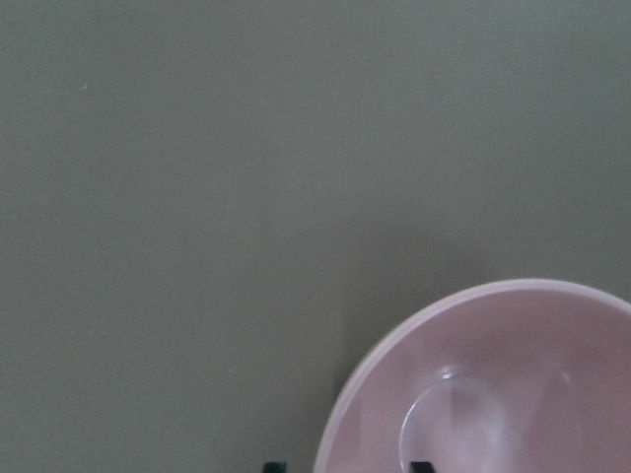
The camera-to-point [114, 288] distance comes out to 181 mm.
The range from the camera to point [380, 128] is 196 mm.
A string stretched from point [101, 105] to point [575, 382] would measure 223 mm.
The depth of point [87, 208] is 183 mm.
